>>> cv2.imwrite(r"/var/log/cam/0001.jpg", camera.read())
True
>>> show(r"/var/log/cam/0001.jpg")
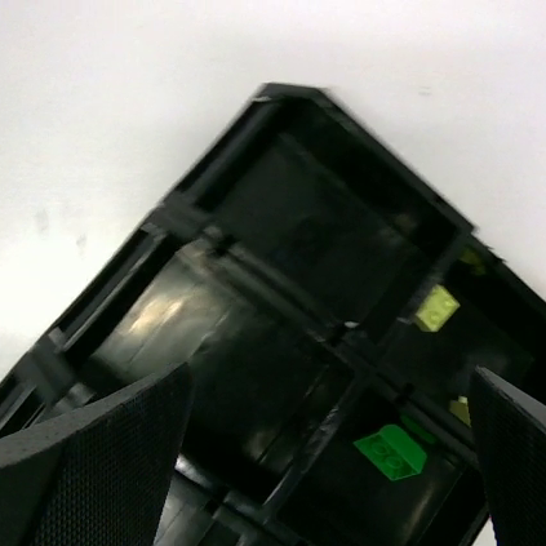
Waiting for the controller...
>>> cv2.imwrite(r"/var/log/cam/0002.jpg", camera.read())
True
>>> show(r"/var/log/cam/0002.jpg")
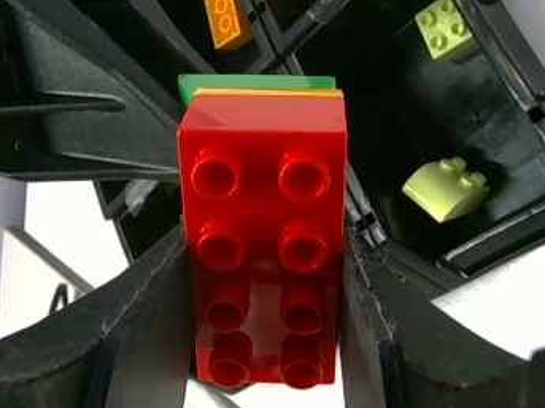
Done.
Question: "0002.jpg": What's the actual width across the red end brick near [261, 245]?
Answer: 0.033 meters

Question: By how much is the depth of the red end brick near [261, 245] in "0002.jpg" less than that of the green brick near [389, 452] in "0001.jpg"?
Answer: 0.258 meters

